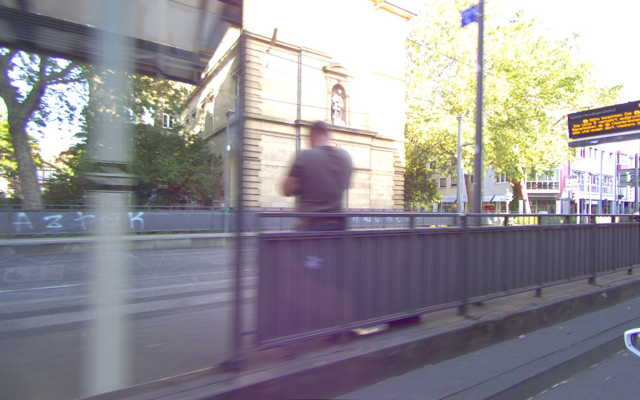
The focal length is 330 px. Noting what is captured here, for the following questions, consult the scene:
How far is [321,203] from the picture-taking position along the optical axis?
2413mm

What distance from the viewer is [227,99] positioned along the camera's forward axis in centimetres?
203

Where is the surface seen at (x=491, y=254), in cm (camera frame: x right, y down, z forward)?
(179, 53, 347)

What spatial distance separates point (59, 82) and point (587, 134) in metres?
9.37

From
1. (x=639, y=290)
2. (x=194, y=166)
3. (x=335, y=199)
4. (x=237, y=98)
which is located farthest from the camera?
(x=194, y=166)

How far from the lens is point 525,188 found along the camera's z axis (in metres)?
38.9

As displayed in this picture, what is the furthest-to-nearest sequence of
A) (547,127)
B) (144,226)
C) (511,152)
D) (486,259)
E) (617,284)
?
(547,127) → (511,152) → (144,226) → (617,284) → (486,259)

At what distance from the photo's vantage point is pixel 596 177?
4429 cm

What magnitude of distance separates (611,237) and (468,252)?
345 centimetres

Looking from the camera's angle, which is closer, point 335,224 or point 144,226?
point 335,224

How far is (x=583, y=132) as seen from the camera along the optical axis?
779 centimetres

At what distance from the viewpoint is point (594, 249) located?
4778mm

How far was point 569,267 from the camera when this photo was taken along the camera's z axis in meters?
4.36

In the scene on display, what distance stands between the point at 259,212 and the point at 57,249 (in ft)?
29.2

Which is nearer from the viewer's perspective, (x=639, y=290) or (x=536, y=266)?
(x=536, y=266)

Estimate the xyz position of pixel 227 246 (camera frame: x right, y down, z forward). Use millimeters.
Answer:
(-2895, 1288, 10009)

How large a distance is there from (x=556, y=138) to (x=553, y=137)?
741 millimetres

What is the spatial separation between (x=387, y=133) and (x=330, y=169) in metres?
23.0

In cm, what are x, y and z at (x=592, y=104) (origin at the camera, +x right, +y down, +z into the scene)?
(599, -209, 729)

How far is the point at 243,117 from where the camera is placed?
2.10 meters

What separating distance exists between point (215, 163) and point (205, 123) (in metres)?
5.21

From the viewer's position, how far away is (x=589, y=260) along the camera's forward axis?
15.4 feet

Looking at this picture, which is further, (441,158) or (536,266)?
(441,158)
